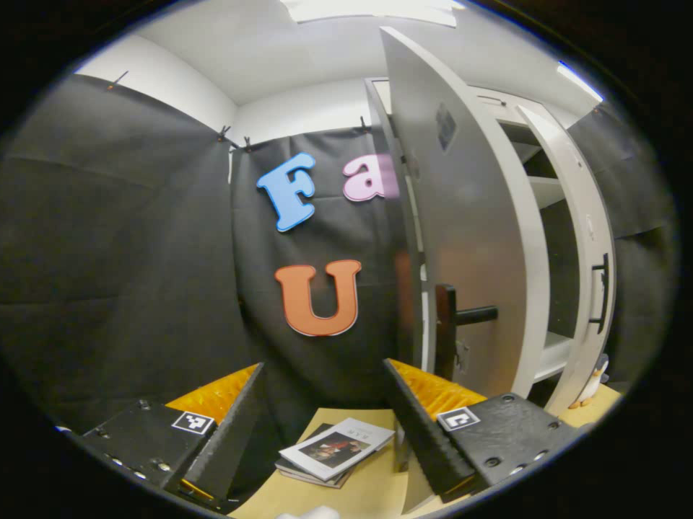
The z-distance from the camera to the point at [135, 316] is 38.1 centimetres.
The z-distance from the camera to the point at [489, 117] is 9.4 centimetres.
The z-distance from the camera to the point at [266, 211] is 85.8 centimetres.
